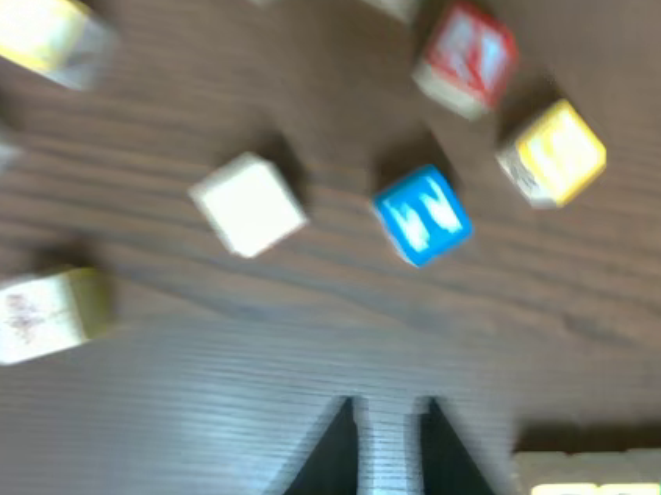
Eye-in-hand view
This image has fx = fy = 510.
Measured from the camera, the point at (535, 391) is ten inches away.
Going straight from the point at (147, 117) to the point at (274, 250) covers three inches.
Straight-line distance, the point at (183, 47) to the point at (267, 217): four inches.
